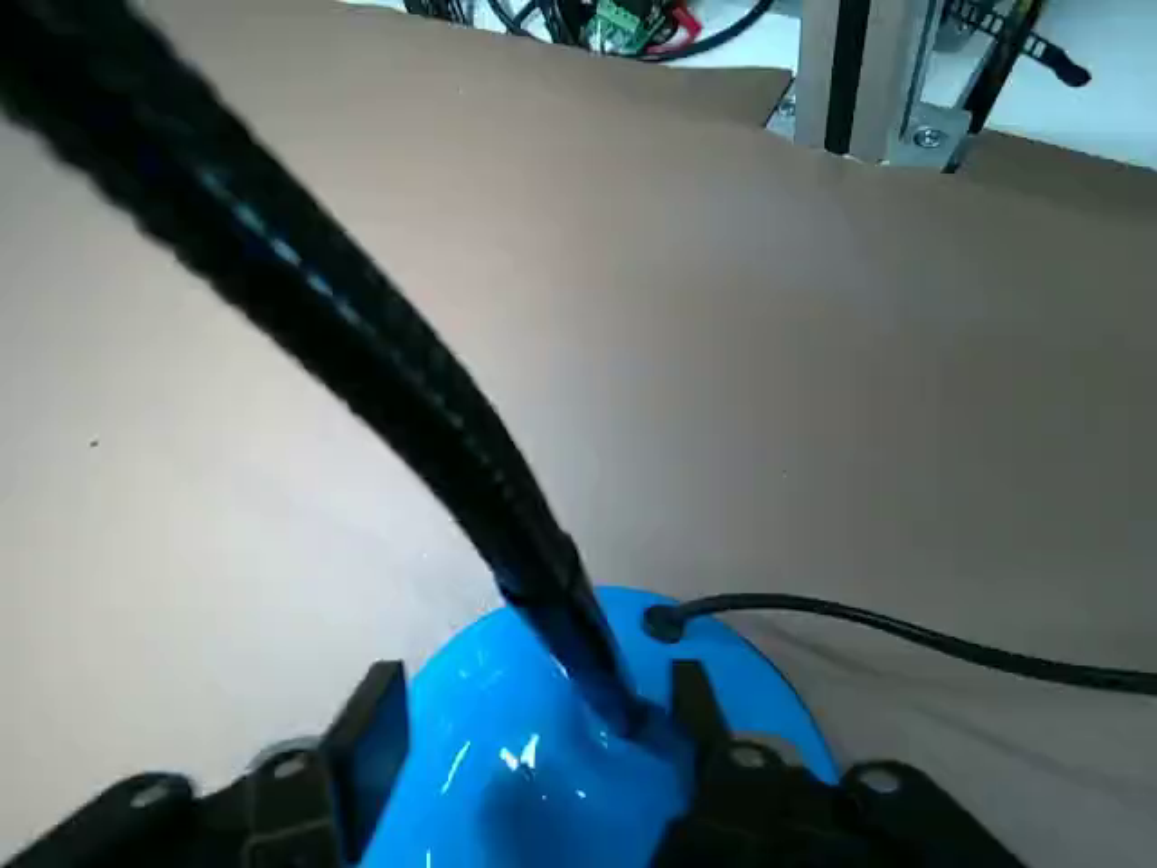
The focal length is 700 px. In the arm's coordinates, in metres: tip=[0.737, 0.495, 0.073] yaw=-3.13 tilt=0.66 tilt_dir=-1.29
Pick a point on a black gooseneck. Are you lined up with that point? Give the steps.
Black gooseneck: pixel (423, 398)
Where the gripper would land if lowered straight down: (585, 713)
Offset right in the image ≈ 0.018 m (measured in the arm's xy plane; from this camera angle, the point appears left of the landing spot)
Offset up in the image ≈ 0.005 m
Image right, in the arm's axes = (cos(yaw), sin(yaw)) = (cos(-3.13), sin(-3.13)) = (-1.000, -0.012)
Image up, in the arm's axes = (-sin(yaw), cos(yaw)) = (0.012, -1.000)
Move = offset right * image right + offset up * image up = 0.018 * (-1.000, -0.012) + 0.005 * (0.012, -1.000) = (-0.018, -0.005) m
New position = tip + move = (0.737, 0.495) + (-0.018, -0.005) = (0.719, 0.490) m
Length of the move = sqrt((-0.018)^2 + (-0.005)^2) = 0.019 m
Lined up (within 0.02 m)? 0.019 < 0.02, so yes
